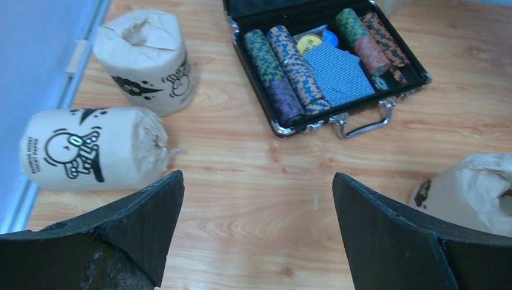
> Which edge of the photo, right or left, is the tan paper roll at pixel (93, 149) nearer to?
Left
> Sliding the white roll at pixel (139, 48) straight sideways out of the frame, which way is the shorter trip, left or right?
Left
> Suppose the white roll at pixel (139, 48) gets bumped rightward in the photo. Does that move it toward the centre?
Yes
